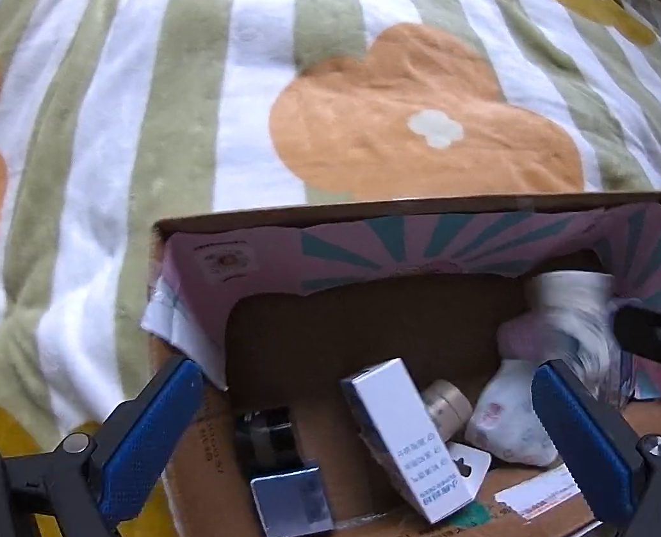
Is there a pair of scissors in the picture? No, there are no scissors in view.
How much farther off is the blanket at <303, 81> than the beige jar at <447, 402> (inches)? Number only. 3.7
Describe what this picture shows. A gripper with blue-padded fingers is over an open cardboard box of small packages and containers, which sits on a patterned fabric.
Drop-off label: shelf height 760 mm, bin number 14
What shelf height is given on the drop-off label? 760 mm
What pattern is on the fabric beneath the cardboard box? It has green and white stripes with large flowers.
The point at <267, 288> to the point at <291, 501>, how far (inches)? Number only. 5.0
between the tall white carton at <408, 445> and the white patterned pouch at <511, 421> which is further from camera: white patterned pouch
